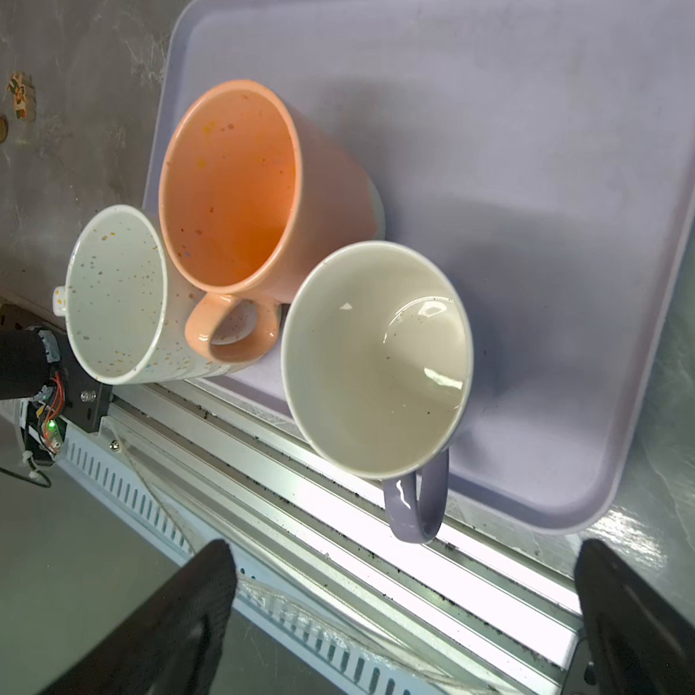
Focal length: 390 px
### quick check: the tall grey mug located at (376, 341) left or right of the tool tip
left

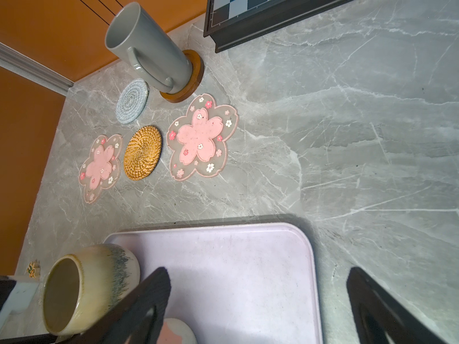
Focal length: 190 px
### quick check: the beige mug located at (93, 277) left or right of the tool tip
left

